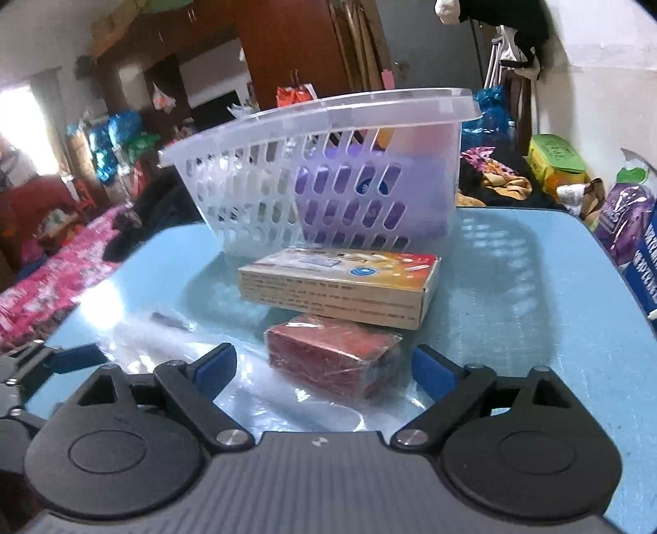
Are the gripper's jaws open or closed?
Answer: The jaws are open, with a wide gap between them.
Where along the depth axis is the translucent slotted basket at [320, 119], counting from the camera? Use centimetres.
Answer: Around 16.5 cm.
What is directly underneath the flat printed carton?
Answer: A reddish block in clear wrap
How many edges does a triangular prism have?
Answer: A triangular prism has nine edges.
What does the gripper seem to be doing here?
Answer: It seems to be handling or stacking items on a blue table, with its jaws open near a wrapped reddish block.
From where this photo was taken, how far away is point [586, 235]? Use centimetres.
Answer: Around 21.9 cm.
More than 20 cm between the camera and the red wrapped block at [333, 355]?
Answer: No.
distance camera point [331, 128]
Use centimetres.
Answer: Around 16.5 cm.
